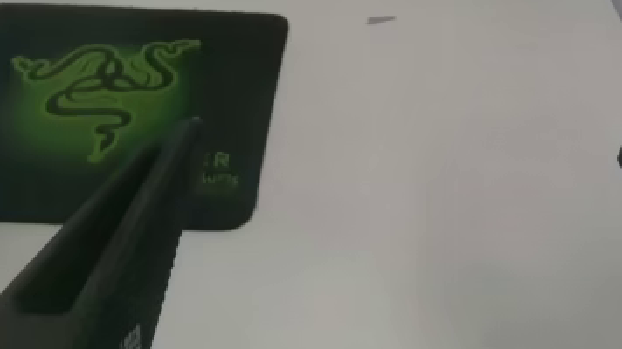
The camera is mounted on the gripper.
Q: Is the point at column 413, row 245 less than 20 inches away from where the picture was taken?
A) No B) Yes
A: B
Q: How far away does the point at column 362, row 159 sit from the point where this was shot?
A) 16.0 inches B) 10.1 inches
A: A
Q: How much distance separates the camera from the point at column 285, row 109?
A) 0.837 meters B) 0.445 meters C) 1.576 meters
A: B
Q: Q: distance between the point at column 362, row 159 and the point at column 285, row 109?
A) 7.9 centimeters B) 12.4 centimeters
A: A
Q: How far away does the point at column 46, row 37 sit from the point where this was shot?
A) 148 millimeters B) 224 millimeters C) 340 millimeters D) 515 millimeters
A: D
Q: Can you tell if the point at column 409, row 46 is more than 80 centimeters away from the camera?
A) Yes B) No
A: B
